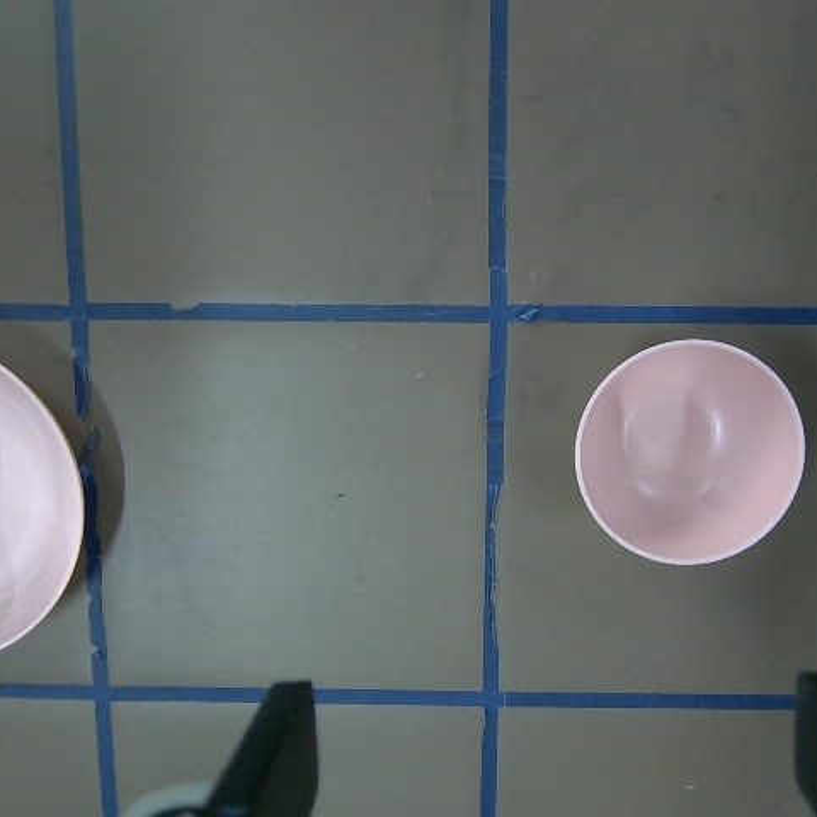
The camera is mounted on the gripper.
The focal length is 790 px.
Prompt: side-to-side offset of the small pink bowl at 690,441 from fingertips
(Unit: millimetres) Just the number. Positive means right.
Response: +100

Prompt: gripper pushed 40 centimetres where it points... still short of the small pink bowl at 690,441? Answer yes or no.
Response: no

